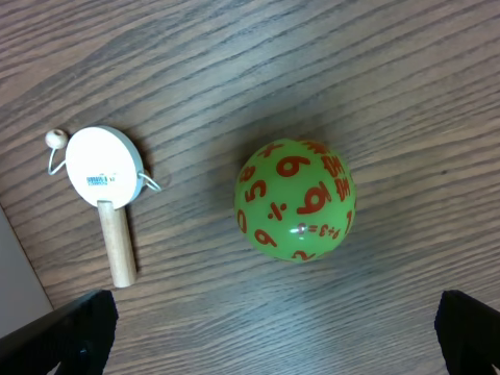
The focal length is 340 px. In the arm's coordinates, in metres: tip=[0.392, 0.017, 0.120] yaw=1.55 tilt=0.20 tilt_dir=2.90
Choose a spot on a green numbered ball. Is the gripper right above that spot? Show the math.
Green numbered ball: at (296, 186)
Where the gripper would land: (265, 229)
Offset right in the image ≈ 0.014 m
Offset up in the image ≈ 0.019 m
Image right, in the arm's axes = (cos(yaw), sin(yaw)) = (cos(1.55), sin(1.55)) = (0.021, 1.000)
Image up, in the arm's axes = (-sin(yaw), cos(yaw)) = (-1.000, 0.021)
Move = offset right × image right + offset up × image up = 0.014 × (0.021, 1.000) + 0.019 × (-1.000, 0.021) = (-0.019, 0.014) m
New position = tip + move = (0.392, 0.017) + (-0.019, 0.014) = (0.373, 0.031) m
Length of the move = √((-0.019)² + 0.014²) = 0.024 m
Lined up (within 0.02 m)? 0.024 ≥ 0.02, so no
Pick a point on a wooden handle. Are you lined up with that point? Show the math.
Wooden handle: at (113, 217)
Where the gripper would land: (265, 229)
Offset right in the image ≈ -0.093 m
Offset up in the image ≈ -0.011 m, after correcting for the viewing angle (in raw pixels, the point is above the landing spot)
Image right, in the arm's axes = (cos(yaw), sin(yaw)) = (cos(1.55), sin(1.55)) = (0.021, 1.000)
Image up, in the arm's axes = (-sin(yaw), cos(yaw)) = (-1.000, 0.021)
Move = offset right × image right + offset up × image up = -0.093 × (0.021, 1.000) + (-0.011) × (-1.000, 0.021) = (0.009, -0.093) m
New position = tip + move = (0.392, 0.017) + (0.009, -0.093) = (0.401, -0.076) m
Length of the move = √(0.009² + (-0.093)²) = 0.093 m
Lined up (within 0.02 m)? 0.093 ≥ 0.02, so no
